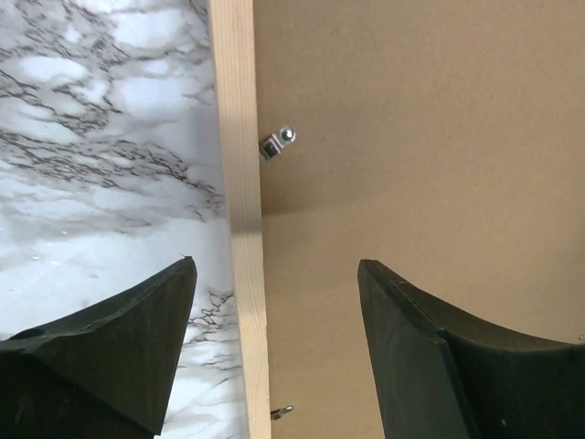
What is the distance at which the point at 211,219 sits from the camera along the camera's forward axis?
17.6 centimetres

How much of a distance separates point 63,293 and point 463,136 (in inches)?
8.54

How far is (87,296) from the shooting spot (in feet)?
0.589

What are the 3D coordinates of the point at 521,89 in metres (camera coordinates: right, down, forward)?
(0.115, -0.068, 0.180)

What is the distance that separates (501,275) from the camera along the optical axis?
244 millimetres

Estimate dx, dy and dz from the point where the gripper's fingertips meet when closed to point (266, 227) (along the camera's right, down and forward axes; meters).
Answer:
(-0.008, -0.017, 0.030)

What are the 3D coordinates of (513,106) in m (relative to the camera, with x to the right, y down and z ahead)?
(0.113, -0.061, 0.183)

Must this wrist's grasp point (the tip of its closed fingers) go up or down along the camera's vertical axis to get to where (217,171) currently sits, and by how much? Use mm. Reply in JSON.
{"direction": "up", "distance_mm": 43}

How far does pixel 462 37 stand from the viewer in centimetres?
16.0

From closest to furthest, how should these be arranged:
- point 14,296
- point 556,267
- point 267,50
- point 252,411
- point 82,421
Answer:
1. point 82,421
2. point 267,50
3. point 14,296
4. point 252,411
5. point 556,267

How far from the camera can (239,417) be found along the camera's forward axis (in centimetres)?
26.3

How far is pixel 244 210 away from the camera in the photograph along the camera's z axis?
0.160 metres

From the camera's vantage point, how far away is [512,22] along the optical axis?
0.534 ft

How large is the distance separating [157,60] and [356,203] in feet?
0.365

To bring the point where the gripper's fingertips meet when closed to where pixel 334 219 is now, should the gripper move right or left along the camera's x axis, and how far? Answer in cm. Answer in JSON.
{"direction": "right", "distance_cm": 2.7}

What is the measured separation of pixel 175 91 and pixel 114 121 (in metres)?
0.027

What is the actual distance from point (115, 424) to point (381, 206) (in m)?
0.151

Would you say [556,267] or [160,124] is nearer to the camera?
[160,124]

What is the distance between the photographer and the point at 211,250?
0.185 metres

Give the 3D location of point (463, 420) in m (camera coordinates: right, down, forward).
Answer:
(0.031, 0.037, 0.066)

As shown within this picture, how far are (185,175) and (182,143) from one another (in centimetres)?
1.5

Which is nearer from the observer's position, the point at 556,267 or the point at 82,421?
the point at 82,421

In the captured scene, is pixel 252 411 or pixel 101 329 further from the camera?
pixel 252 411

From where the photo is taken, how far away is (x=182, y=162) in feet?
0.521

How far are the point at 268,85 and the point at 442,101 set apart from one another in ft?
0.282

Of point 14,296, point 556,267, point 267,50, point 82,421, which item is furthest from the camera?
point 556,267

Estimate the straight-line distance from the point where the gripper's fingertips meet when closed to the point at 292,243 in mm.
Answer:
40
